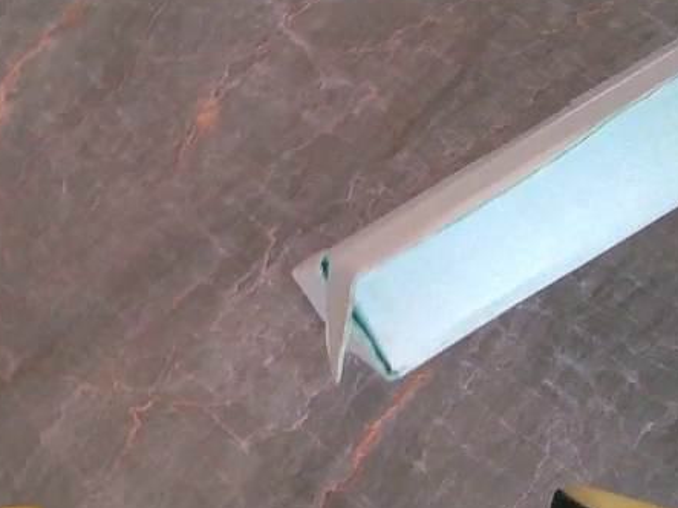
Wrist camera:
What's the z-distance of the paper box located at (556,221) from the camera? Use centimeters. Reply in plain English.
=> Looks like 17.8 cm.
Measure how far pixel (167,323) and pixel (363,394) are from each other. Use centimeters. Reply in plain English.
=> The distance is about 9.8 cm.
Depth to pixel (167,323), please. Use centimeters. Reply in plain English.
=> That's 28.1 cm.
